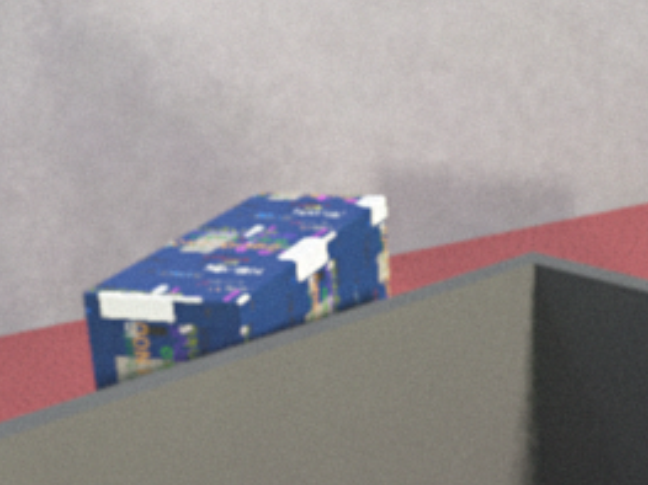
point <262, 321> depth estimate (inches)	22
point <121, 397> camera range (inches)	18
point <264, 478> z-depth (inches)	19
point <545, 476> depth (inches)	23
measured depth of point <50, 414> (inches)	17
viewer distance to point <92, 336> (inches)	22
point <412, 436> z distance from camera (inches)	21
